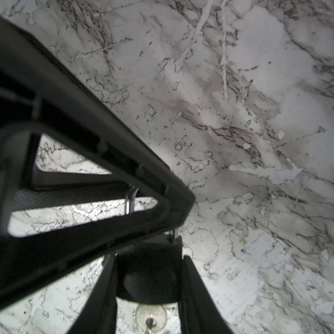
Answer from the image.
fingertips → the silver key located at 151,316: 2.0 cm
